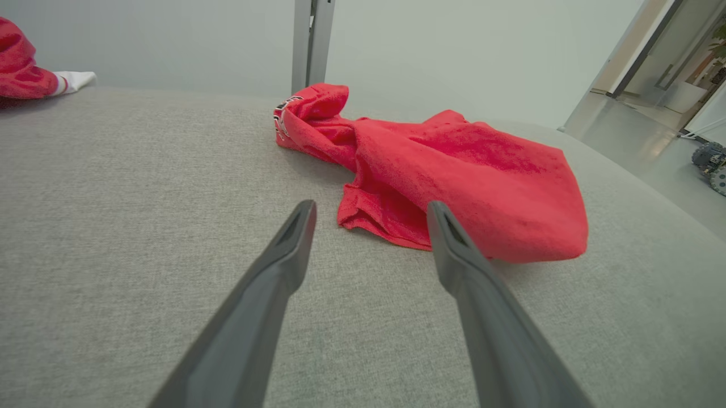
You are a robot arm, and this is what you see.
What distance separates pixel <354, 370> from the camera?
~144 mm.

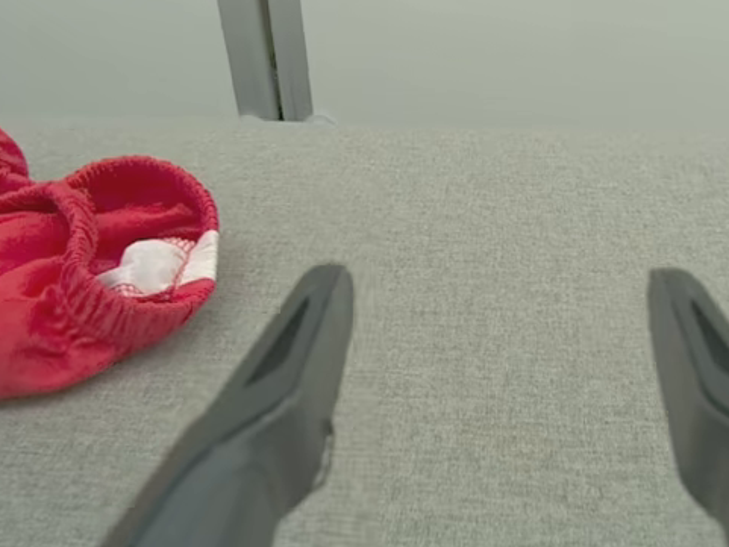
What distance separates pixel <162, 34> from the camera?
~740 mm.

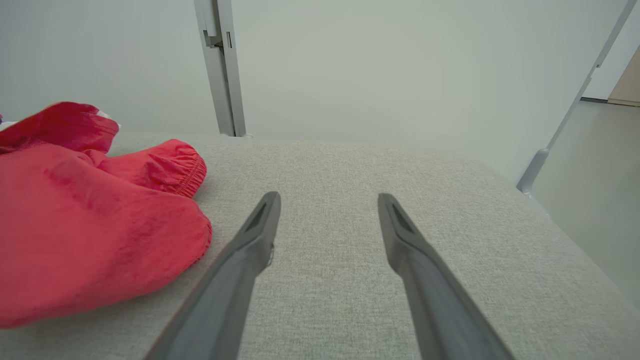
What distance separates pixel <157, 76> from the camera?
~628 mm.

